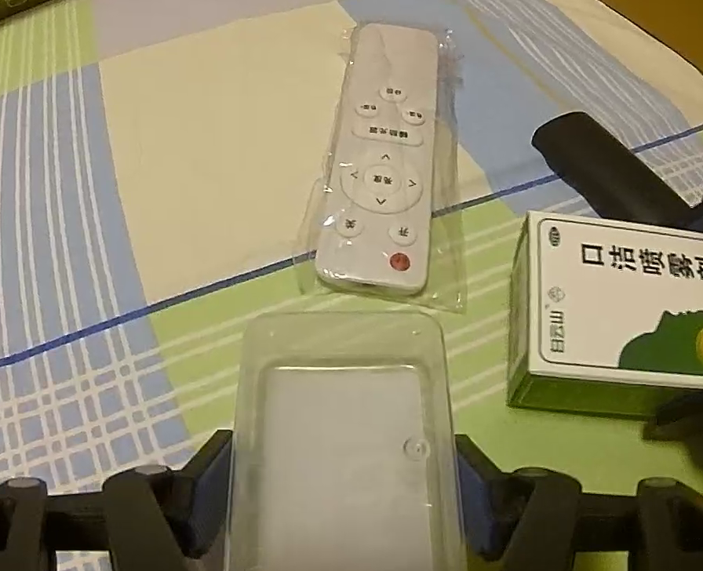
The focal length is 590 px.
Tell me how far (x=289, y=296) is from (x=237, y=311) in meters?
0.019

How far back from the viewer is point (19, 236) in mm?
208

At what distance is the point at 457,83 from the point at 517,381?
0.561ft

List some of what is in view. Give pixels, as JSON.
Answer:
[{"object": "clear plastic container", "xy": [342, 399]}, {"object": "clear bag", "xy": [380, 180]}]

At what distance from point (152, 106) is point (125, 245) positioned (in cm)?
8.6

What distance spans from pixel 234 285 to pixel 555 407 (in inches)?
4.52

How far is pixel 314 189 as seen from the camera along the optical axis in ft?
0.754

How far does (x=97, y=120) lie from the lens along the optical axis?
0.250m

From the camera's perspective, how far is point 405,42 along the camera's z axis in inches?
10.42

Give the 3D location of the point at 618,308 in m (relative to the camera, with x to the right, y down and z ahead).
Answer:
(0.081, 0.007, 0.166)

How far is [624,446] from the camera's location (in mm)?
172

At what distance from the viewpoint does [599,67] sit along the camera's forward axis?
0.305 m

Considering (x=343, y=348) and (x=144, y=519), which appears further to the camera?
(x=343, y=348)

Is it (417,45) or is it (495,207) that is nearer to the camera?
(495,207)

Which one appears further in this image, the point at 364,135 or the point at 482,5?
the point at 482,5

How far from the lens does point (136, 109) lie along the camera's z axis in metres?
0.256

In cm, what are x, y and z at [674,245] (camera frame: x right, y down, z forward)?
(10.7, -1.4, 17.3)

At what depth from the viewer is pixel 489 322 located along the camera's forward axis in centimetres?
19.8
